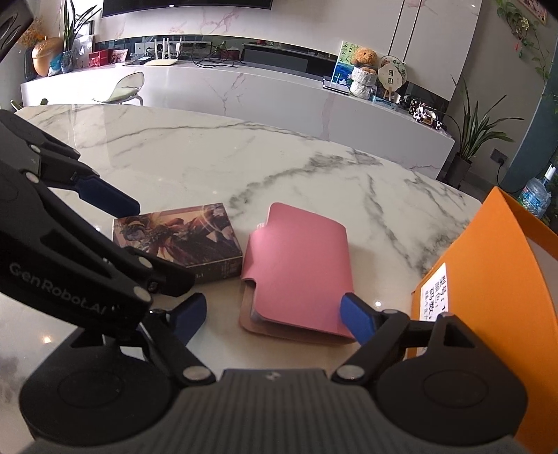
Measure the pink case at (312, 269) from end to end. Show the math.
Real size ≈ 7.6 cm
Edge pixels: (245, 255), (351, 278)
Size in pixels = sqrt((351 - 245)^2 + (278 - 255)^2) = 108 px
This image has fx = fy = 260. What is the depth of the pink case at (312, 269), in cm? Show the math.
Depth = focal length * real size / size in pixels = 260 * 7.6 / 108 = 18.3 cm
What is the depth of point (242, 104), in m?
1.285
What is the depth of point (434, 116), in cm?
116.4
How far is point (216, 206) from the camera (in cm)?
19.4
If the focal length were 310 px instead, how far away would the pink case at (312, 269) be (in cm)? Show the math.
Depth = focal length * real size / size in pixels = 310 * 7.6 / 108 = 21.8 cm
